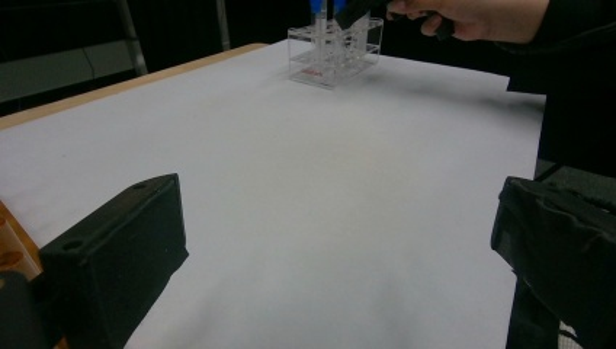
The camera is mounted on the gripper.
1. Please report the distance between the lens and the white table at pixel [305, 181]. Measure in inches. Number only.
11.0
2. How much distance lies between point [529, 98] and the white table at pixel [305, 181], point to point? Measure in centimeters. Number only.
37.2
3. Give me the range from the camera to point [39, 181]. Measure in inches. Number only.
10.9
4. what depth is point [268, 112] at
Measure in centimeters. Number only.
39.4
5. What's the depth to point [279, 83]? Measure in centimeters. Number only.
47.8
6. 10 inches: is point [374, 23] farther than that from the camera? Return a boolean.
True
